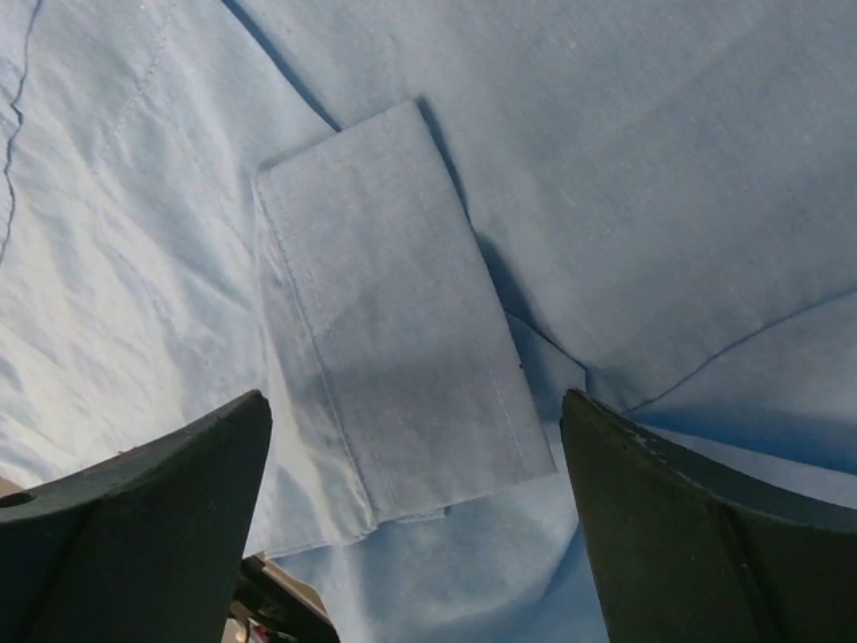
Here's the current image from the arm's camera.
1. How far apart are the jaw tips and the clothing? Report lengths in inches. Format: JSON
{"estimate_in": 2.2}
